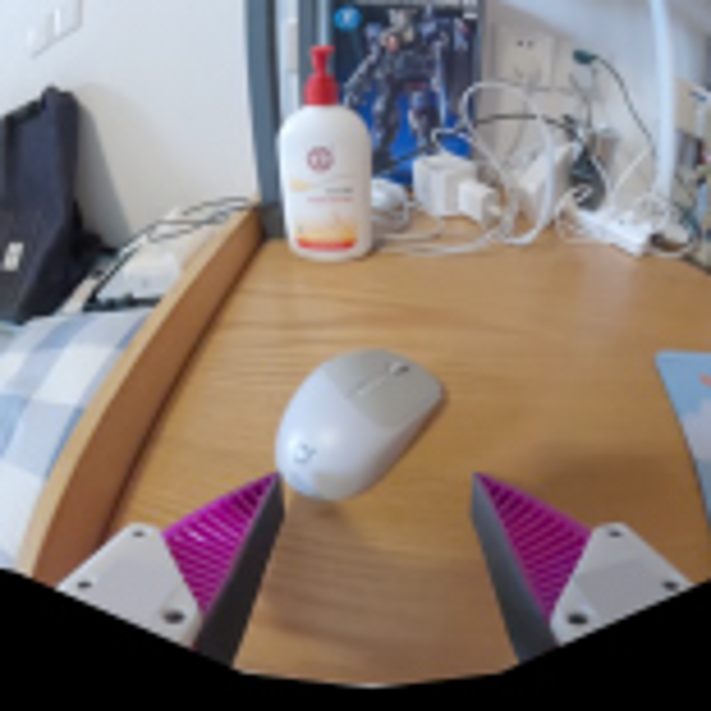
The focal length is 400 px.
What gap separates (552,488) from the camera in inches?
8.10

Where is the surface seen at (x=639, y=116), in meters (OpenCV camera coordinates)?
(0.437, -0.358, 0.412)

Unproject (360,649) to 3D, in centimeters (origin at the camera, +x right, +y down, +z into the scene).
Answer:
(0.0, 13.8, 14.9)

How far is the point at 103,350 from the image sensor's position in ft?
1.131

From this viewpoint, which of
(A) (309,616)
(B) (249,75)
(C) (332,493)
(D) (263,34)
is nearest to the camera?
(A) (309,616)

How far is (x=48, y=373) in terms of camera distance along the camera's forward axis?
1.072ft

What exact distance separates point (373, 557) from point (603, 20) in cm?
68.5

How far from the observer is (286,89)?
0.477 m

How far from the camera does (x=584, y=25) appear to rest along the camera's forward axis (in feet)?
1.118

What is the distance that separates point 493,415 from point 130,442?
23.6 centimetres

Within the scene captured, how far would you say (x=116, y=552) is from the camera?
0.086 m

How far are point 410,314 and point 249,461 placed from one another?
0.571 ft

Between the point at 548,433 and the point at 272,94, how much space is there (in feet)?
1.213

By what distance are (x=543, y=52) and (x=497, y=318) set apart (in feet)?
1.370

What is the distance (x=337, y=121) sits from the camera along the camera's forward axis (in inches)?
11.49

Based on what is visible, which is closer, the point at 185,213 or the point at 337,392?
the point at 337,392

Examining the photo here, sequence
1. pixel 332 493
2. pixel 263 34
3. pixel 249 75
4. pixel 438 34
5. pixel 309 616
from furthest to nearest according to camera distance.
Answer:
pixel 438 34 → pixel 249 75 → pixel 263 34 → pixel 332 493 → pixel 309 616

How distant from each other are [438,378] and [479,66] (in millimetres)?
391

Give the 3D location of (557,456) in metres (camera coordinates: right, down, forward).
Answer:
(0.123, 0.065, 0.221)

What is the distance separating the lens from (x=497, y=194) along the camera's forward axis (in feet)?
1.368

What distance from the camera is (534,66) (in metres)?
0.406

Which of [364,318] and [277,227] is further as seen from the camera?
[277,227]
